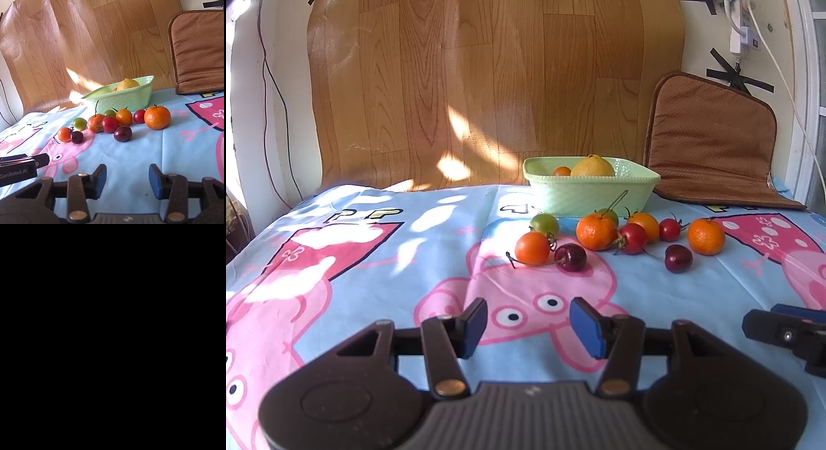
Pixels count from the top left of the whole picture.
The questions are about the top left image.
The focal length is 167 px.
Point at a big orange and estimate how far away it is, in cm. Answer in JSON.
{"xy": [157, 117], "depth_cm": 24.9}
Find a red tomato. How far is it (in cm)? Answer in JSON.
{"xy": [110, 124], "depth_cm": 28.7}
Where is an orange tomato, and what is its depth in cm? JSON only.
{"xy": [64, 134], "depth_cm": 30.7}
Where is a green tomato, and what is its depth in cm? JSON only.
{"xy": [79, 123], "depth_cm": 34.1}
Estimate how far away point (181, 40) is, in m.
0.43
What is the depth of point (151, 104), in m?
0.38
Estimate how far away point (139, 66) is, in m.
0.53
